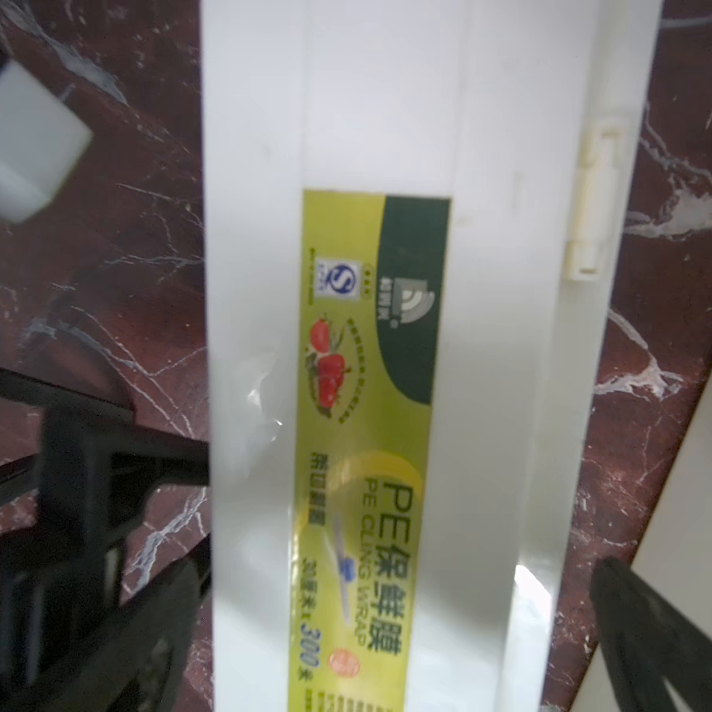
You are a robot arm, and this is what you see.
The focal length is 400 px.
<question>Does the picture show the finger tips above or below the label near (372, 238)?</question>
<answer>below</answer>
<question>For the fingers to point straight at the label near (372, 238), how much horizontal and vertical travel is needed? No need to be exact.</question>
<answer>0cm to the left, then 7cm up</answer>
